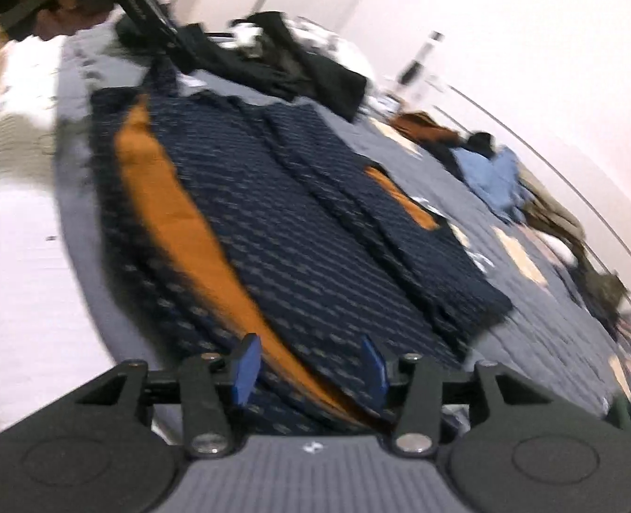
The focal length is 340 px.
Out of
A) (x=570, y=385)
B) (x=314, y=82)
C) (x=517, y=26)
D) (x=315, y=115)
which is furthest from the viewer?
(x=517, y=26)

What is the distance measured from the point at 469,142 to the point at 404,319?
1292 millimetres

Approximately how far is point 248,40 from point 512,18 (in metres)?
1.884

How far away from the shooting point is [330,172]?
454mm

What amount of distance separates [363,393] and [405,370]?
0.411 ft

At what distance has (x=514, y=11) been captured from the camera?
150.0 cm

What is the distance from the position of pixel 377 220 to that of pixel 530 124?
5.809 ft

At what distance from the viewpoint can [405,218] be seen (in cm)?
44.9

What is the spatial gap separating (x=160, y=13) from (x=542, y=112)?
199.5 centimetres

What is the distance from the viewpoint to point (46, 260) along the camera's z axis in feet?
0.631

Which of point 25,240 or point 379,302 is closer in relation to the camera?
point 25,240

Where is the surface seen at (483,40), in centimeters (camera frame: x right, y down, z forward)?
(105.5, -135.2, 168.5)

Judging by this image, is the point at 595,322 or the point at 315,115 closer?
the point at 315,115

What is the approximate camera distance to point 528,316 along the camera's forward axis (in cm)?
52.4

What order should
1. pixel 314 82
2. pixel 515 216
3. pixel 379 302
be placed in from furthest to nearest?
pixel 515 216, pixel 314 82, pixel 379 302

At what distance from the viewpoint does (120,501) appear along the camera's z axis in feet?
0.122

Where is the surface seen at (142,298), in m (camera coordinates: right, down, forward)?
(-0.108, 0.026, 0.197)

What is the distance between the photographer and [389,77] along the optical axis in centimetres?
217.3

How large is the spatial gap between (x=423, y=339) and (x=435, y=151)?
3.501 ft

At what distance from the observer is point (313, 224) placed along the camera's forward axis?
34.2 cm

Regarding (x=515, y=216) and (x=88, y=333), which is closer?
(x=88, y=333)

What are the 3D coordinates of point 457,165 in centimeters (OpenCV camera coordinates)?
(51.2, -33.0, 115.6)

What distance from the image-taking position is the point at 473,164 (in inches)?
46.00
